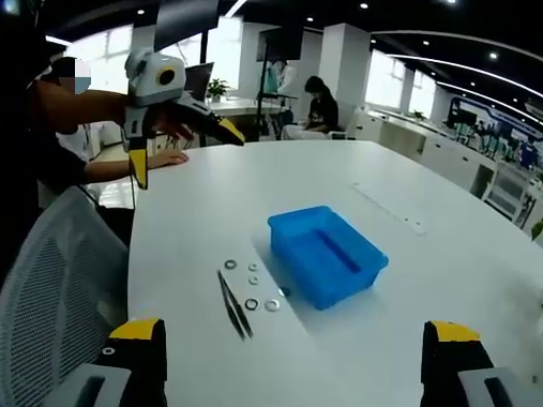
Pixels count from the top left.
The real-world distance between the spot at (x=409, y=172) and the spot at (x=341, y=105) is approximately 70.7 inches.
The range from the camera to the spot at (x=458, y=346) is 2.3 inches.
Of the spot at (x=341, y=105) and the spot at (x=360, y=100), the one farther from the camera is the spot at (x=360, y=100).
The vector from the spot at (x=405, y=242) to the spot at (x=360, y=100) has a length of 177.8 inches.
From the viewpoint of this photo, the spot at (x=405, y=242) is 16.1 inches away.
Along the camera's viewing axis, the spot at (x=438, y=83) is 178.3 inches out.
